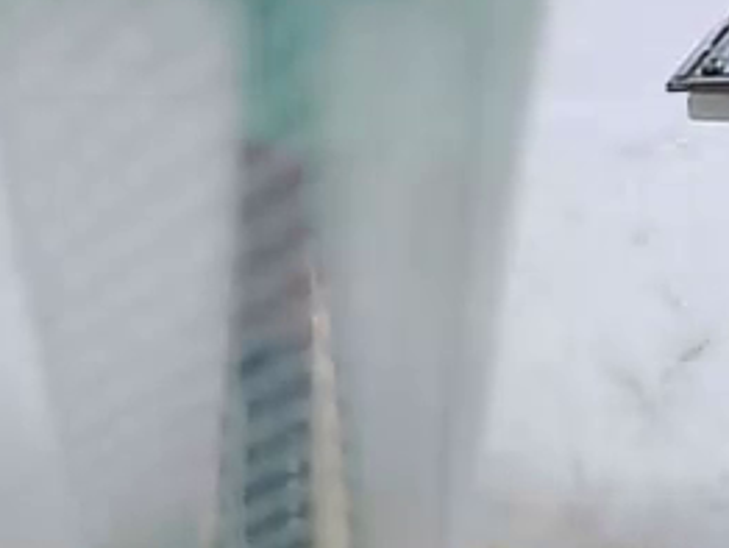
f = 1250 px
Which is the more faraway one, the point at (591, 546) or the point at (12, 221)?
Answer:
The point at (12, 221)
Depth-wise, the point at (577, 485) or the point at (602, 98): which comes first?
Answer:
The point at (577, 485)
From where this photo was taken, how far away is the point at (527, 440)?
Answer:
30.1 cm
